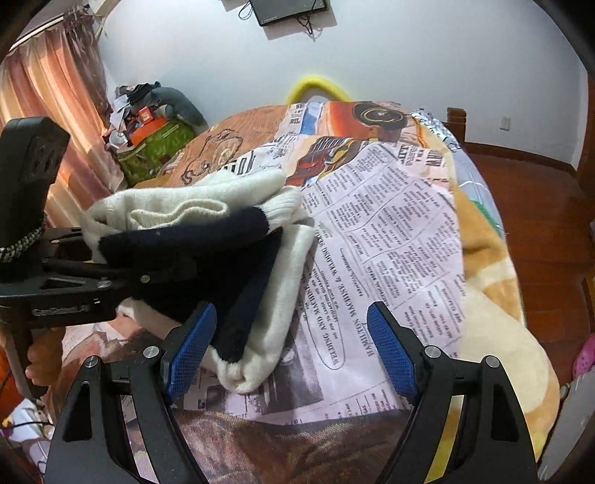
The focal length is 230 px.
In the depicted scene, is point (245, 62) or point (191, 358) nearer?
point (191, 358)

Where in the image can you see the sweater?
(268, 290)

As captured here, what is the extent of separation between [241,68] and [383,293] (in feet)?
5.215

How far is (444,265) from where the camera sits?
150 mm

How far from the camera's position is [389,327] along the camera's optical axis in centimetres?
8.8

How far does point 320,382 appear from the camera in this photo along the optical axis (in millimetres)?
152

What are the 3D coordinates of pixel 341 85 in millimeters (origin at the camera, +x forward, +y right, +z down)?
(1100, 307, -964)

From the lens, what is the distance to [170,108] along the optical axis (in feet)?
4.210

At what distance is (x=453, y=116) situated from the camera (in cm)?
53.9

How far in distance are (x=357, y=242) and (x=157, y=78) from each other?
203.6cm

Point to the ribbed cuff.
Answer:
[283,209]

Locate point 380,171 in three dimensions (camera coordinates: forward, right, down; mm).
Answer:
(237, 102, -86)

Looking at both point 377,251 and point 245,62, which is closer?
point 377,251

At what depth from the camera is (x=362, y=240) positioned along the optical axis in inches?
7.95

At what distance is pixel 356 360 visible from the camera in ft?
0.498

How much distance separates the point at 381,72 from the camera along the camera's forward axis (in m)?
0.955

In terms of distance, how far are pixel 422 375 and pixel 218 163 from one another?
671 mm

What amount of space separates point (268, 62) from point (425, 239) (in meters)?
1.474

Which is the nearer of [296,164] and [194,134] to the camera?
[296,164]
